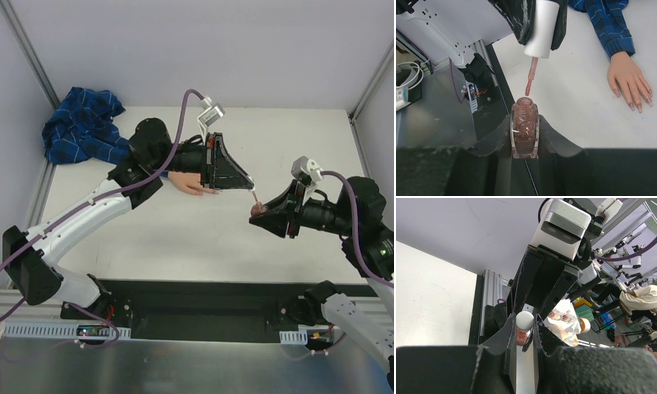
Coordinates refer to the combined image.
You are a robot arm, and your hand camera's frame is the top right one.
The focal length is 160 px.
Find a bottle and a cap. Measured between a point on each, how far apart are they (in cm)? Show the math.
Bottle: at (525, 136), depth: about 11.0 cm
Cap: at (543, 36), depth: about 8.6 cm
Gap in the image plane: about 6.0 cm
Depth gap = 11.0 - 8.6 = 2.4 cm
Straight-line distance = sqrt(gap in the image plane^2 + depth gap^2) = sqrt(6.0^2 + 2.4^2) = 6.5 cm
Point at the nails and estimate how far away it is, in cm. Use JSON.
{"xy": [640, 108], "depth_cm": 42.1}
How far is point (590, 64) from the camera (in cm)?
54.7
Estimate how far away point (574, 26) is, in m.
0.669
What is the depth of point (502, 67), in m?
0.672
